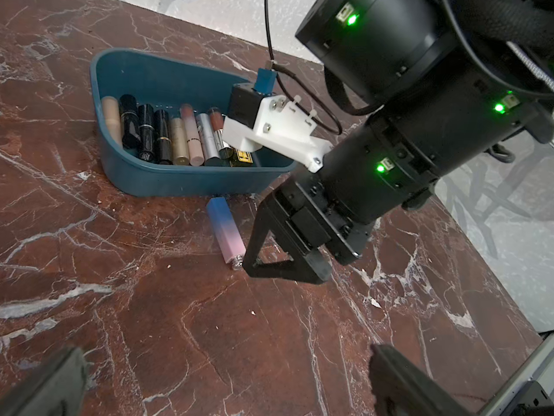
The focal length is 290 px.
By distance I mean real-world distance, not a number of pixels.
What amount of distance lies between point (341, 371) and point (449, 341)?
0.738ft

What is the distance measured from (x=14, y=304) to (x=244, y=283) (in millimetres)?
204

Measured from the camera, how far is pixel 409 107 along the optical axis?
0.180 metres

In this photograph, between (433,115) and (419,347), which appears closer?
(433,115)

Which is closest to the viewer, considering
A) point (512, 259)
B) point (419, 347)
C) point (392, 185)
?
point (392, 185)

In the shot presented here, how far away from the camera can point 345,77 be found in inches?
6.66

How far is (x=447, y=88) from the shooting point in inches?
6.69

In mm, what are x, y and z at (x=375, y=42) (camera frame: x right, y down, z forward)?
(46, -76, 150)

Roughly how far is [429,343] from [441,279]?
0.477ft

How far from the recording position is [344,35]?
149mm

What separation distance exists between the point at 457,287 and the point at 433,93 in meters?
0.496

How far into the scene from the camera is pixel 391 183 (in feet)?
0.642

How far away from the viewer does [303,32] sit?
0.505ft

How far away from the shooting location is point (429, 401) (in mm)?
77

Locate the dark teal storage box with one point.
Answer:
(184, 182)

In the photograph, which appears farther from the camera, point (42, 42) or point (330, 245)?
point (42, 42)

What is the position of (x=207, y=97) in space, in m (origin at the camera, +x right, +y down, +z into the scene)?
(-0.101, -0.148, 0.403)

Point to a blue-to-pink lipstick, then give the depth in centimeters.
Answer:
(226,232), 31.8 centimeters

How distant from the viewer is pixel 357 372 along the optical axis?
34.9 cm
